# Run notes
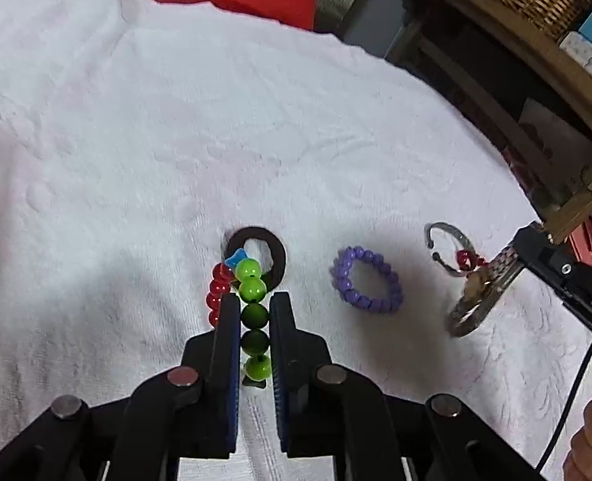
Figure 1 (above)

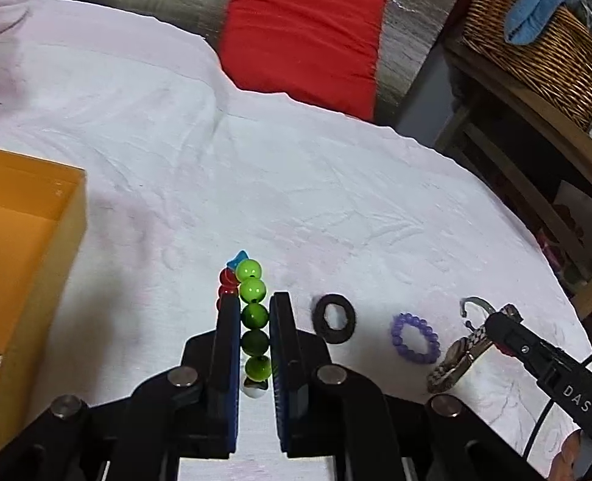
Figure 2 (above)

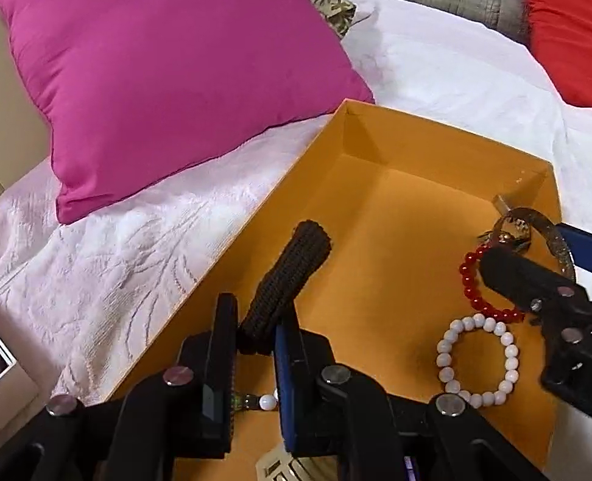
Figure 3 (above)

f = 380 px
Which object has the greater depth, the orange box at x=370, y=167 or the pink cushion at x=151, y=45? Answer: the orange box
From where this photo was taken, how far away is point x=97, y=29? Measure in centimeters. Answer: about 24.0cm
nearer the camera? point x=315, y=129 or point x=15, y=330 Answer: point x=15, y=330
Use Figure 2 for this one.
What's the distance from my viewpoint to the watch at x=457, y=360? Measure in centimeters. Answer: about 26.4cm
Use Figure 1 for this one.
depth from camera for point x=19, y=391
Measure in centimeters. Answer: about 13.4cm
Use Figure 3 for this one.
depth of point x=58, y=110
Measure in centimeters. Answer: about 25.3cm
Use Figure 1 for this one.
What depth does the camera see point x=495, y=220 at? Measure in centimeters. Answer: about 45.9cm
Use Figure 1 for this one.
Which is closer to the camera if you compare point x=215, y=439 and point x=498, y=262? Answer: point x=215, y=439
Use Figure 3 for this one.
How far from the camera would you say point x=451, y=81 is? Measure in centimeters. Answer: about 50.0cm
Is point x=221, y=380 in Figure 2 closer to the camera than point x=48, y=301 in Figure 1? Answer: yes
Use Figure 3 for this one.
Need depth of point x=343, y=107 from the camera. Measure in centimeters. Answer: about 31.6cm
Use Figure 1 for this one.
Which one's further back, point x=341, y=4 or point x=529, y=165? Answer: point x=341, y=4
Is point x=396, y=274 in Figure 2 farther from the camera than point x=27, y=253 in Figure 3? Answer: yes
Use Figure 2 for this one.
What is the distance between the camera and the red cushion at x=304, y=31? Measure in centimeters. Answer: about 76.5cm
